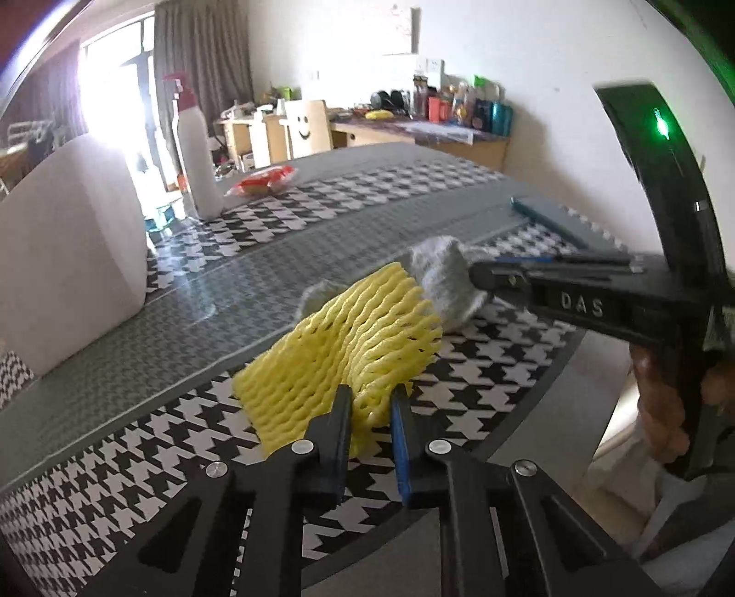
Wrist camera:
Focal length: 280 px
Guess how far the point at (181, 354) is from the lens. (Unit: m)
0.160 m
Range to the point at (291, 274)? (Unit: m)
0.215 m
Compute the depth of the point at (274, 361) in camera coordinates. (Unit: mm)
138 mm
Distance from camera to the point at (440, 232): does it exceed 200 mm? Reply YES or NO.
YES
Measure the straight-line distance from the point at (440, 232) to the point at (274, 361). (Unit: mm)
203 mm
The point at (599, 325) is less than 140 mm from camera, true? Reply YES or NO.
YES
